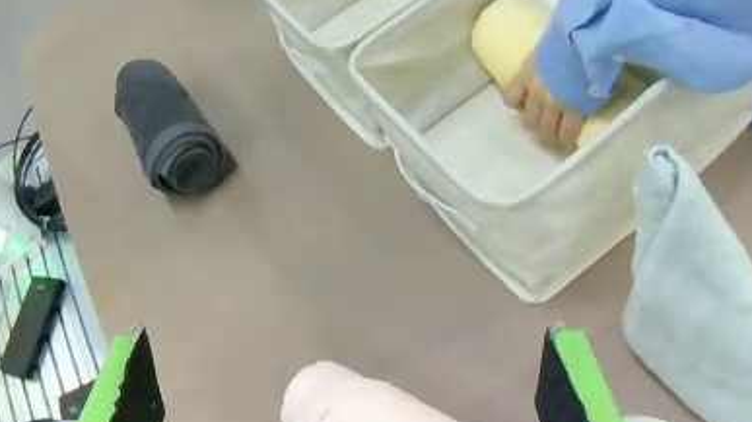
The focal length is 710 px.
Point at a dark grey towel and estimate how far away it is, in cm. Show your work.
Location: (183, 154)
Edges: (137, 150), (197, 107)
Size in the image = √((197 - 137)² + (150 - 107)²) = 74 px
Real size ≈ 7.7 cm
Depth = focal length × real size / size in the image = 710 × 7.7 / 74 = 73.9 cm
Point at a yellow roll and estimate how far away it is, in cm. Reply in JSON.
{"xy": [512, 24], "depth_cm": 58.9}
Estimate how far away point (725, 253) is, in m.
0.353
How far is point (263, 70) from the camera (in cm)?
82.0
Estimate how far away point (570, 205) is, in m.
0.465
